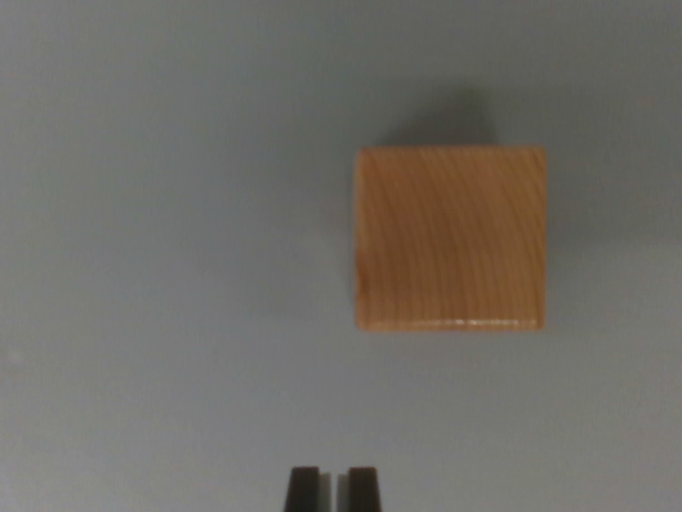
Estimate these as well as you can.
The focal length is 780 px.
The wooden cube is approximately 4.4 cm in width.
